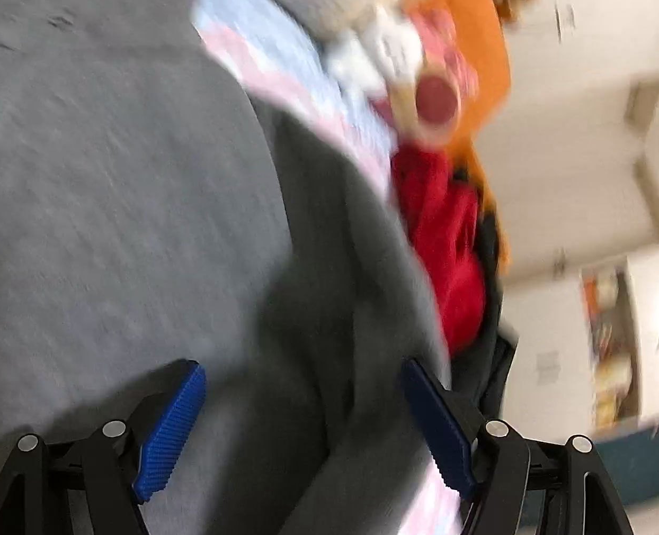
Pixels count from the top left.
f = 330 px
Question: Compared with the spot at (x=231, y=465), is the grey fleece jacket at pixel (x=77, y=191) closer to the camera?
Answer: yes

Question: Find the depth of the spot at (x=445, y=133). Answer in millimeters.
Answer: 659 mm

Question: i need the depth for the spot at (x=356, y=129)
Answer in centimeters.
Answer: 43.1 cm

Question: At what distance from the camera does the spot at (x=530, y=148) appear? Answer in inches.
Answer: 76.2 in

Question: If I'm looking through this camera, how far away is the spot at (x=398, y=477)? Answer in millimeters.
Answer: 111 mm

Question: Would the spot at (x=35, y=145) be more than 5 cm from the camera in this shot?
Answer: yes

